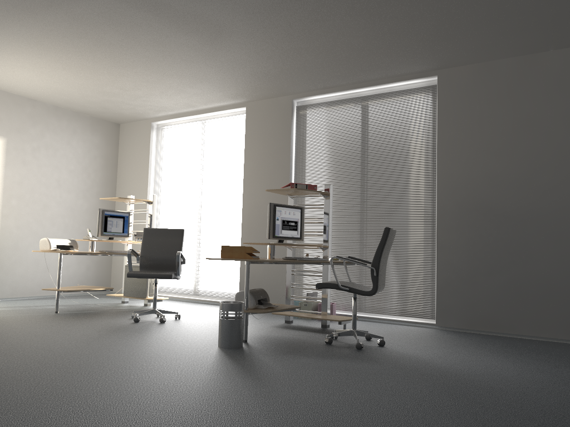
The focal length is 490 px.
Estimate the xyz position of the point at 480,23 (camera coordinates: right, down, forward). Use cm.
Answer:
(182, -178, 461)

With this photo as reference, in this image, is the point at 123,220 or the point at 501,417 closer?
the point at 501,417

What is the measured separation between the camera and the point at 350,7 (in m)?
4.38

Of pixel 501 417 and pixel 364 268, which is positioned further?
pixel 364 268

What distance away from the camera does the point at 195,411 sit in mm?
2460

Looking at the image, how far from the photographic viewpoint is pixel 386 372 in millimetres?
3404

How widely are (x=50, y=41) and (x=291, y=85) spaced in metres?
2.87

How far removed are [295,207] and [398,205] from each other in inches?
56.4

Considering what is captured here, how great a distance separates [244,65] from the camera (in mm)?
5842

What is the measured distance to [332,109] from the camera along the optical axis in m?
6.59

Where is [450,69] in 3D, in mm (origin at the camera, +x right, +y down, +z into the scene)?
(1915, -1664, 5708)

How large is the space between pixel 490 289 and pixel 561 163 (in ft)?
4.86

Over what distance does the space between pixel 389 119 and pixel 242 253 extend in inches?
111

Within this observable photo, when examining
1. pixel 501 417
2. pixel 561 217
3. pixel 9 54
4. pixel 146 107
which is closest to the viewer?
pixel 501 417

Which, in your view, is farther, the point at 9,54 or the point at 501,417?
the point at 9,54

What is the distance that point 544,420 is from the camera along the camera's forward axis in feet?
8.17

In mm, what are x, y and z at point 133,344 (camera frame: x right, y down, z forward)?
(-1255, 1089, 4085)

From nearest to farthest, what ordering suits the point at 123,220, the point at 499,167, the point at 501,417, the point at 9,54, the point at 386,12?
the point at 501,417 → the point at 386,12 → the point at 499,167 → the point at 9,54 → the point at 123,220

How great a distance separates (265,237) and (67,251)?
100 inches

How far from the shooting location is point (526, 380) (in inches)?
130

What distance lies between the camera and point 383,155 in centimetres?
614

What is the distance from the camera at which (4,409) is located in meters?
2.40

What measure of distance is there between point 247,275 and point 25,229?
4.58 m
